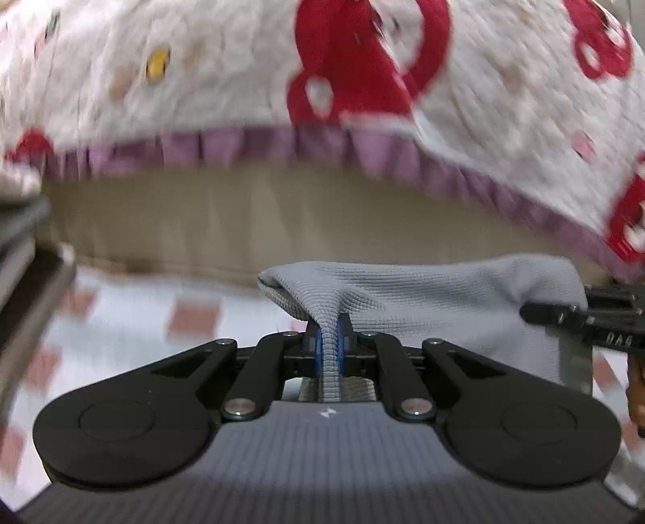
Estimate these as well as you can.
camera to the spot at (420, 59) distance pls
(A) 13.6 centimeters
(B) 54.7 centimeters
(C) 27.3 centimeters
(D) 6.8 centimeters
(C) 27.3 centimeters
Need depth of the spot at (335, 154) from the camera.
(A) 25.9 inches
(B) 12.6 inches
(B) 12.6 inches
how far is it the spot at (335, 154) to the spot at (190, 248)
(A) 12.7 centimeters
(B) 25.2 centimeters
(B) 25.2 centimeters
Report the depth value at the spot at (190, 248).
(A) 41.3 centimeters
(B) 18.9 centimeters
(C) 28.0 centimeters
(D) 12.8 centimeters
(A) 41.3 centimeters
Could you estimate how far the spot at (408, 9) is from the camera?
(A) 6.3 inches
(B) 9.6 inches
(B) 9.6 inches
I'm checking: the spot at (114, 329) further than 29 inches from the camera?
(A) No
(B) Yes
(A) No
